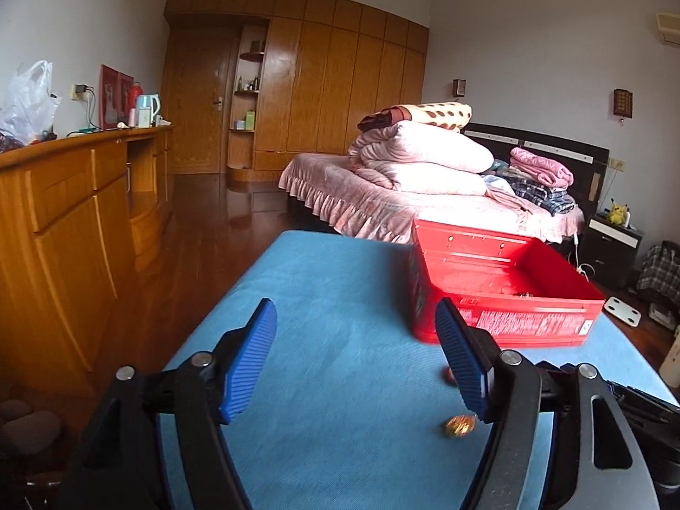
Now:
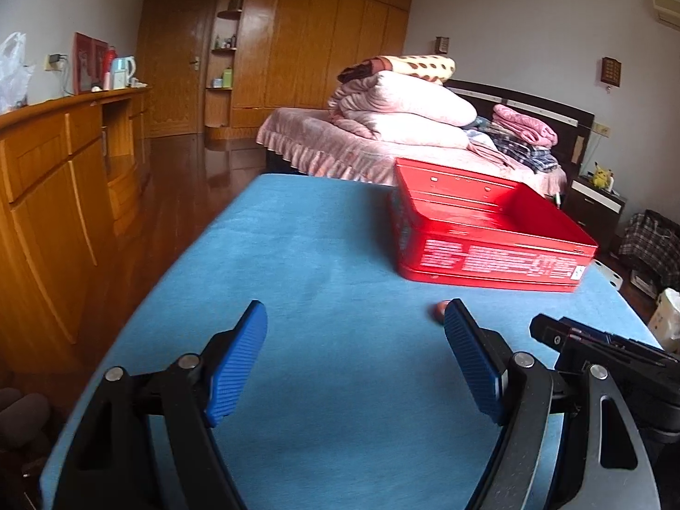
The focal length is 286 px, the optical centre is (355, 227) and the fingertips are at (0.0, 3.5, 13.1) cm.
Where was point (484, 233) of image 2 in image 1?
[494, 300]
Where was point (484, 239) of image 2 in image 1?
[494, 305]
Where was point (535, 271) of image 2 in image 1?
[543, 330]
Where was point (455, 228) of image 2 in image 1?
[466, 297]
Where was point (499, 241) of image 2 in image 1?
[508, 306]
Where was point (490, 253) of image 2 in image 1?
[499, 317]
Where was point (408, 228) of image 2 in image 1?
[423, 296]
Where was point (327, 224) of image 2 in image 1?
[347, 287]
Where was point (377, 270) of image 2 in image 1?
[394, 333]
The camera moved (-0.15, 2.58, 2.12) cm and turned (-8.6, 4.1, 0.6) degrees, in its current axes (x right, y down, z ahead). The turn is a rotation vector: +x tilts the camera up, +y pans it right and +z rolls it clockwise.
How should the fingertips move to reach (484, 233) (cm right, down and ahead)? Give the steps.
In image 1: (494, 300)
Lens distortion: too large to triangulate
Depth ≈ 24.3 cm
Right of the camera ≈ 11.9 cm
Down from the camera ≈ 0.6 cm
From the fingertips = (right, down, depth) - fingertips = (11.9, 0.6, 24.3) - (0.0, 3.5, 13.1) = (11.9, -2.9, 11.2) cm
Would closing now pinch that exact spot? no
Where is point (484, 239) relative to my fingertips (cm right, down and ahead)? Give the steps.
In image 1: (494, 305)
Lens distortion: too large to triangulate
Depth ≈ 24.6 cm
Right of the camera ≈ 12.0 cm
Down from the camera ≈ 1.1 cm
From the fingertips = (right, down, depth) - fingertips = (12.0, 1.1, 24.6) - (0.0, 3.5, 13.1) = (12.0, -2.4, 11.5) cm
Would closing now pinch that exact spot? no
